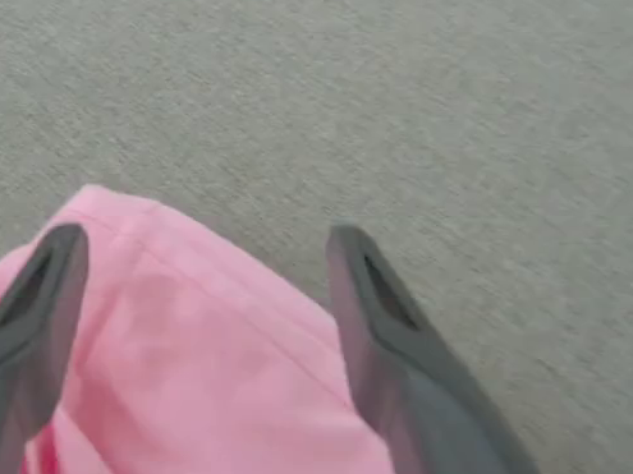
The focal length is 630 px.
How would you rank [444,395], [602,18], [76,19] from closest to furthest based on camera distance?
[444,395]
[76,19]
[602,18]

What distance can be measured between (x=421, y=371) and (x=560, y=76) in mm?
199

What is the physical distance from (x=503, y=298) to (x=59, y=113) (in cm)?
15.7

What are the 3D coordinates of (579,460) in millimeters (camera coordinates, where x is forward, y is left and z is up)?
(181, -66, -57)

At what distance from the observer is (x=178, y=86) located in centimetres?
22.3

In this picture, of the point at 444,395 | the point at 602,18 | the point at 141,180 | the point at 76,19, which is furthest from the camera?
the point at 602,18

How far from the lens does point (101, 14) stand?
9.32 inches

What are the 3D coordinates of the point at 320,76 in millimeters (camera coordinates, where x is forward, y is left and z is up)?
(233, -1, 59)

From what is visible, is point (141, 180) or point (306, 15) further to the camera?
point (306, 15)

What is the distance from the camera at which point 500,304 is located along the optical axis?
0.650 ft

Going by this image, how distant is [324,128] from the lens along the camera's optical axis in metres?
0.221

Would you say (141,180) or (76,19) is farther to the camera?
(76,19)

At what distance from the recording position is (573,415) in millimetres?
186

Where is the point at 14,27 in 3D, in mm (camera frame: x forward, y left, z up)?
(230, 119, 83)

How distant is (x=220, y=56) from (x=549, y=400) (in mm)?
154

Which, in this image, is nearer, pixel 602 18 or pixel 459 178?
pixel 459 178

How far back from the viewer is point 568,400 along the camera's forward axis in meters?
0.188

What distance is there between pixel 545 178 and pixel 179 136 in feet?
0.402

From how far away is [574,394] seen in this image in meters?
0.189

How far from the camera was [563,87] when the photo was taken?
24.5 centimetres

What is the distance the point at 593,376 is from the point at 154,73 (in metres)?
0.169

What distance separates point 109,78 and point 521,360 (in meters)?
0.163

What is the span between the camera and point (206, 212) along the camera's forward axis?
19.9 cm
